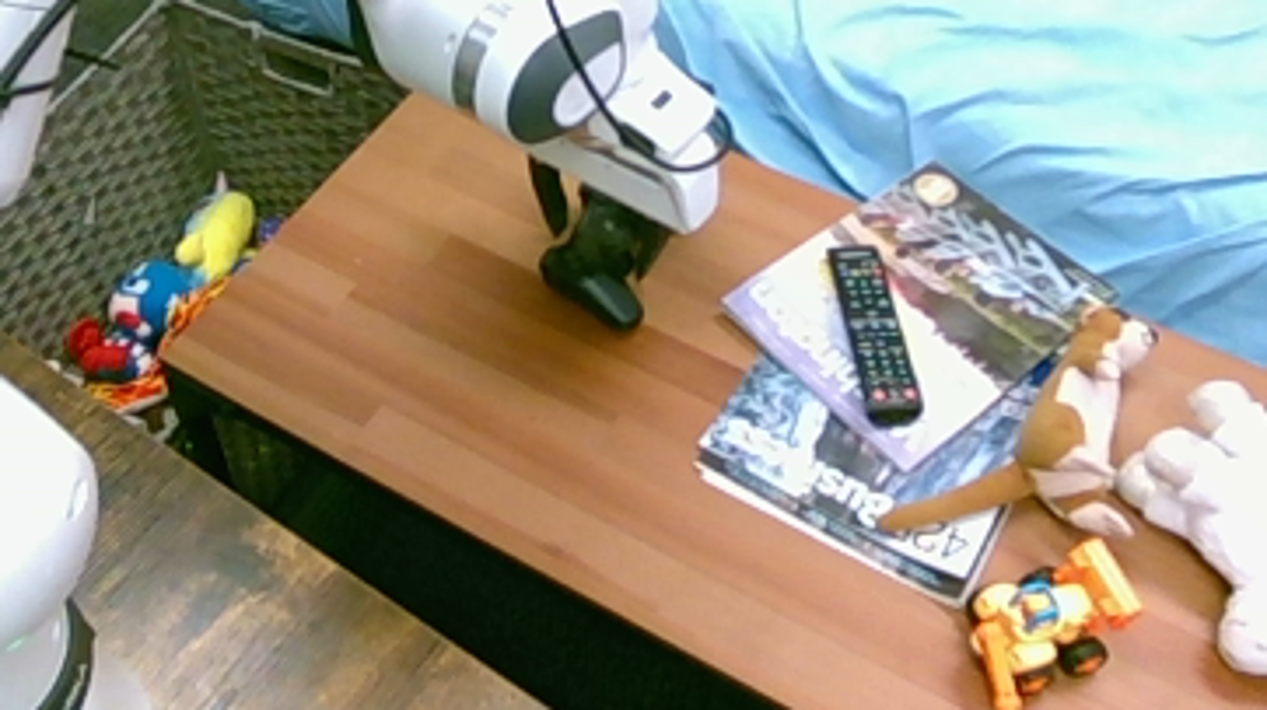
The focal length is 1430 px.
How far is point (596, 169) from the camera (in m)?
1.111
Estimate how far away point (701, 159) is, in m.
1.048
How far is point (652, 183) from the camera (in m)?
1.074
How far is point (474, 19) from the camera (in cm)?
93.3
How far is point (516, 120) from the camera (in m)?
0.931
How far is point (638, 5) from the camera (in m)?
0.981
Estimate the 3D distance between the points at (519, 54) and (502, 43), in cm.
1.5
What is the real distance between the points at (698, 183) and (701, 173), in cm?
0.8
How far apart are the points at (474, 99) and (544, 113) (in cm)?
5.1
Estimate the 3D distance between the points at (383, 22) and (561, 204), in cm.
30.5
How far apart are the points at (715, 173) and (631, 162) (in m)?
0.064
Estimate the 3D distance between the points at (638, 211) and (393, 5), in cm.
28.6
